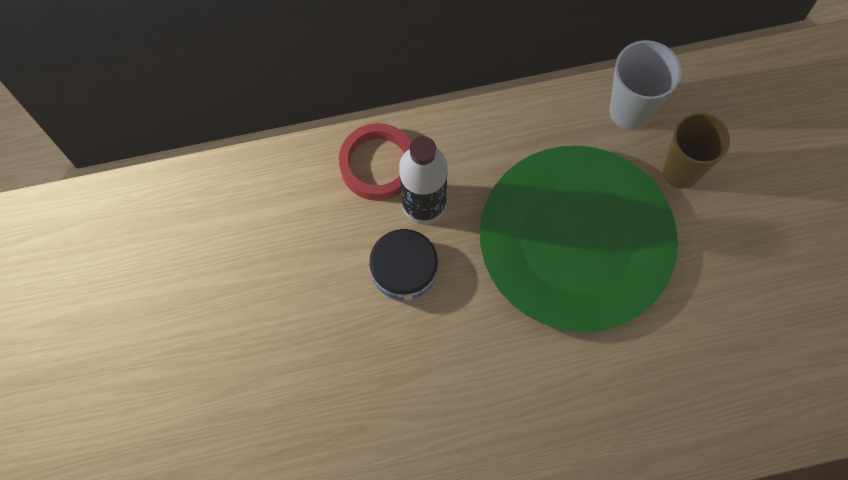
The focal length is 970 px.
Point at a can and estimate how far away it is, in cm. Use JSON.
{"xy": [403, 264], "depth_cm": 119.1}
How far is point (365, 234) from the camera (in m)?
1.242
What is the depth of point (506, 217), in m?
1.236
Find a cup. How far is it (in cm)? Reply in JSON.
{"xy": [697, 145], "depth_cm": 123.6}
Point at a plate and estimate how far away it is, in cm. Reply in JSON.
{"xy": [578, 238], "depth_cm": 123.3}
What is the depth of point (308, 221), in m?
1.248
